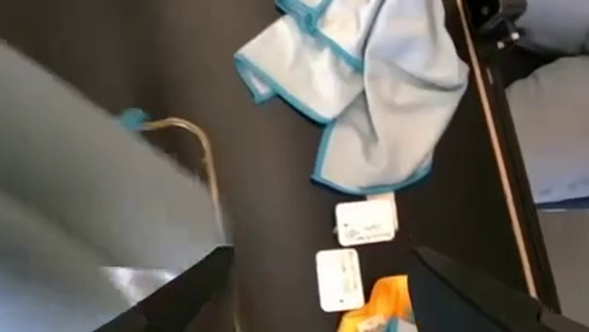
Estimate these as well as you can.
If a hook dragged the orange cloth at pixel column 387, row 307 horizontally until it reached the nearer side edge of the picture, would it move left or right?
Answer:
Right.
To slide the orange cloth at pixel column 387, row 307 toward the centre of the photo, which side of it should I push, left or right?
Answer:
Right.
